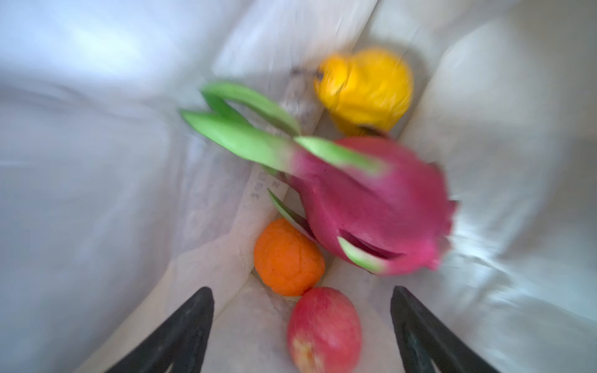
Question: Suppose the photo is turned upside down. Does the yellow fruit seen at (363, 83) end up nearer the bottom than the pink dragon fruit seen at (380, 209)?
Answer: yes

Question: Which side of the gripper, from the camera's view, would a correct description put the yellow fruit seen at (363, 83) on, right or left?
Answer: right

